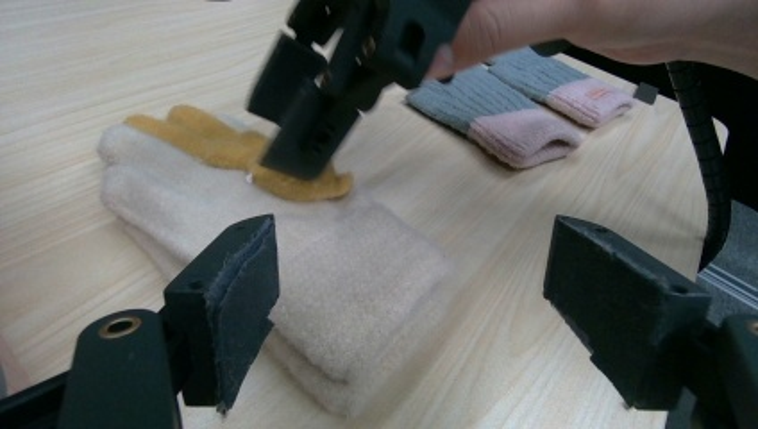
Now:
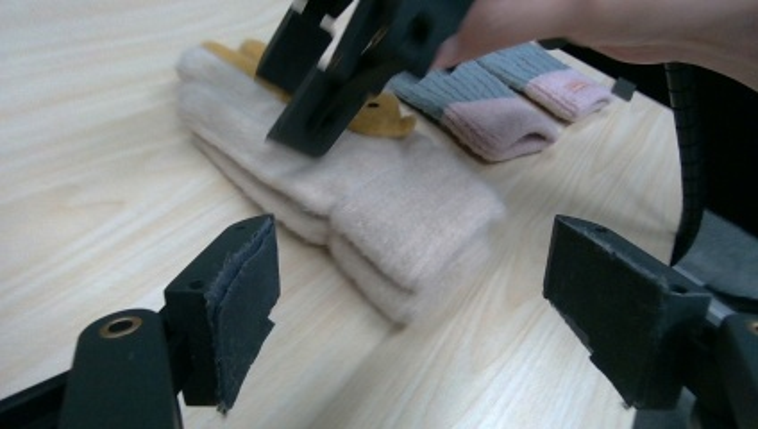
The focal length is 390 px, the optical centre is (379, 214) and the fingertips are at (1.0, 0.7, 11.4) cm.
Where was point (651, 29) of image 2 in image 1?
[654, 27]
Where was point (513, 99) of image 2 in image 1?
[536, 109]
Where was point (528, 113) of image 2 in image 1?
[550, 122]
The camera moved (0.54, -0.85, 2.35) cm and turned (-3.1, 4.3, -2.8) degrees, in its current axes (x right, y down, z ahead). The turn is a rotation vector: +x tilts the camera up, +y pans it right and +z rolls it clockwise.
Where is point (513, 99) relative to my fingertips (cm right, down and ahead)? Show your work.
Match in image 1: (536, 109)
Lens distortion: small
Corrected for the turn = (536, 109) rotated by (3.1, -4.3, 2.8) degrees = (510, 96)
Disparity in x = 510 − 513 = -3 px, too small to triangulate
Estimated depth ≈ 30.2 cm
Right of the camera ≈ 10.5 cm
Down from the camera ≈ -9.0 cm
From the fingertips = (right, down, depth) − fingertips = (10.5, -9.0, 30.2) − (1.0, 0.7, 11.4) = (9.5, -9.7, 18.8) cm
Between the fingers? no
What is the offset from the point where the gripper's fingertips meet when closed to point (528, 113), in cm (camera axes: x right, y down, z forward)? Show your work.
Match in image 1: (550, 122)
Lens distortion: small
Corrected for the turn = (550, 122) rotated by (3.1, -4.3, 2.8) degrees = (523, 110)
Disparity in x = 523 − 528 = -5 px, too small to triangulate
Estimated depth ≈ 27.9 cm
Right of the camera = (x − centre x) × depth ÷ focal length = (528 − 379) × 27.9 ÷ 390 = 10.7 cm
Down from the camera = (y − centre y) × depth ÷ focal length = (113 − 214) × 27.9 ÷ 390 = -7.2 cm
From the fingertips = (right, down, depth) − fingertips = (10.7, -7.2, 27.9) − (1.0, 0.7, 11.4) = (9.7, -7.9, 16.5) cm
Between the fingers? no
